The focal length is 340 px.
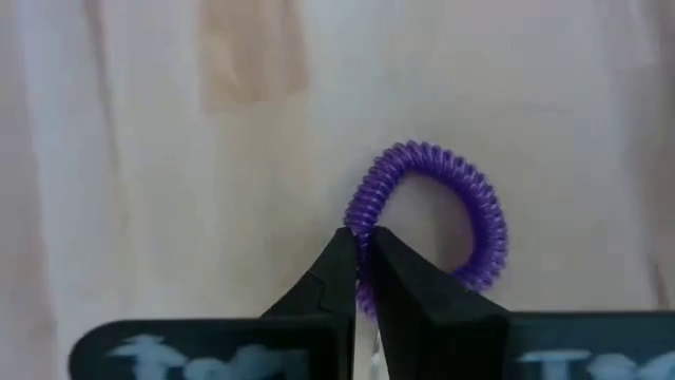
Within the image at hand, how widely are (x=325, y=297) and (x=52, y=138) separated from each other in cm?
16.2

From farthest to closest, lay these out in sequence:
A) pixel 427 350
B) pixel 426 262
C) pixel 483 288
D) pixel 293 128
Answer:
pixel 293 128 → pixel 483 288 → pixel 426 262 → pixel 427 350

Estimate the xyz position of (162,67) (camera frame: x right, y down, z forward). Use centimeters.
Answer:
(-7.1, -5.0, 13.9)

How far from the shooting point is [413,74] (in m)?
0.113

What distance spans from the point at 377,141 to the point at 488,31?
4.9 centimetres

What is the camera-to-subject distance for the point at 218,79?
13.2 cm

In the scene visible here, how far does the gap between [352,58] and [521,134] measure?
0.060 metres

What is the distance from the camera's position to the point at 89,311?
0.147 m

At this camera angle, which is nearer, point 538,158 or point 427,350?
point 427,350

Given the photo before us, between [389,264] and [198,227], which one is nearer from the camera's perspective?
[389,264]

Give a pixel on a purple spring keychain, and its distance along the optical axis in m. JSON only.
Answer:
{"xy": [448, 215], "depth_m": 0.109}

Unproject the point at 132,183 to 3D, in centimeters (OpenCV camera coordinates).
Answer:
(-8.5, -0.2, 14.2)

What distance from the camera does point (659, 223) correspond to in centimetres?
9.5

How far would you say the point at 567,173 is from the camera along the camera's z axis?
3.96 inches

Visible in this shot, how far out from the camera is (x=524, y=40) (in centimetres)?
10.4

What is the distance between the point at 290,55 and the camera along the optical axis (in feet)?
0.408

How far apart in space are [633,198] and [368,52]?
0.091 metres

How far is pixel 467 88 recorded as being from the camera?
0.108m
